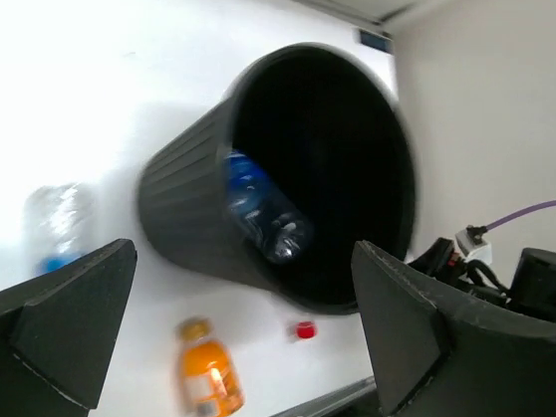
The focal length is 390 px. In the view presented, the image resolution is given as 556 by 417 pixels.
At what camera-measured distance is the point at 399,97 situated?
93.6cm

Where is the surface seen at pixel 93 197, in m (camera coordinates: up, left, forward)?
(0.013, 0.226, 0.465)

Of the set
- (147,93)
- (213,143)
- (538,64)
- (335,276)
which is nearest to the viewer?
(213,143)

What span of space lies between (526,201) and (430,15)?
1.445ft

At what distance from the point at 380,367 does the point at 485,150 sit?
31.13 inches

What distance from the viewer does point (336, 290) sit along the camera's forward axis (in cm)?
37.3

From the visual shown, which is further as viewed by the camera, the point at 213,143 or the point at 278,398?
the point at 278,398

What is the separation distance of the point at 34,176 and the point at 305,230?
314mm

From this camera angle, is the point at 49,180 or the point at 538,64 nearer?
the point at 49,180

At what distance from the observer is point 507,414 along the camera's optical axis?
6.5 cm

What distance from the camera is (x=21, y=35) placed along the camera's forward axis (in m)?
0.428

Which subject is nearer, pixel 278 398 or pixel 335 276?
pixel 335 276

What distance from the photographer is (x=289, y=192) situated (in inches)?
20.58

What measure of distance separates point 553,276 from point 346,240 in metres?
0.219

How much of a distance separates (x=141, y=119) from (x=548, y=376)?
52.6 cm

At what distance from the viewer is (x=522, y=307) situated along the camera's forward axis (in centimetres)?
45.0

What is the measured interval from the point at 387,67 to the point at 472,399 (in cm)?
91.2

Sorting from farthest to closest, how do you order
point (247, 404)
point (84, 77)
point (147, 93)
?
point (247, 404) → point (147, 93) → point (84, 77)

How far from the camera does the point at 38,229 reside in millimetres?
425

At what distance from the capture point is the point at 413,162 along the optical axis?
415 millimetres

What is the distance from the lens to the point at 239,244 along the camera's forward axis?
28.5cm

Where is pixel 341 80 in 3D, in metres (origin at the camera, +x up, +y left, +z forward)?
(0.127, -0.062, 0.389)

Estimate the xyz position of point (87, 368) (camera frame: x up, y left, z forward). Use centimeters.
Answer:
(-4.5, 5.4, 10.6)
